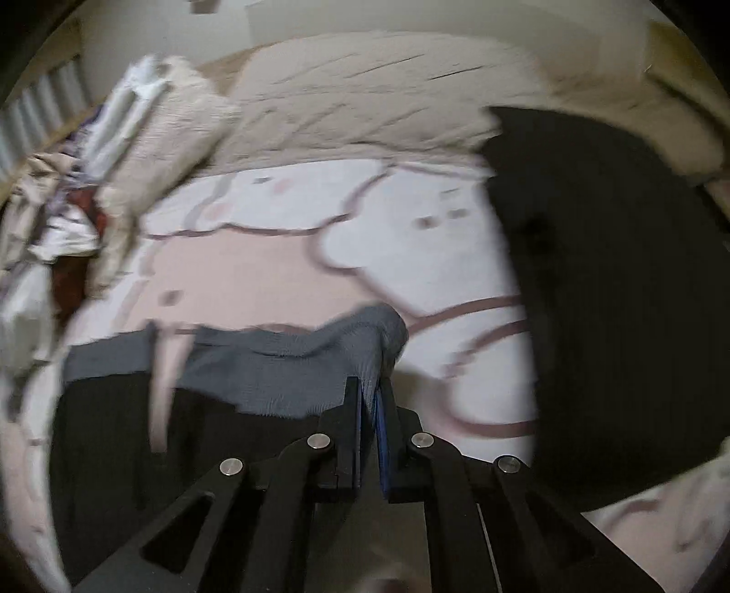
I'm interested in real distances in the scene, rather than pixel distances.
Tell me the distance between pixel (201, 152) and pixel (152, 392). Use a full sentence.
Pixel (201, 152) and pixel (152, 392) are 0.453 metres apart.
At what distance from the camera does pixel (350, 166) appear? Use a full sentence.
Along the camera's viewing axis, pixel (350, 166) is 0.337 metres out.
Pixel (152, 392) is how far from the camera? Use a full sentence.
Pixel (152, 392) lies at roughly 0.184 metres from the camera.
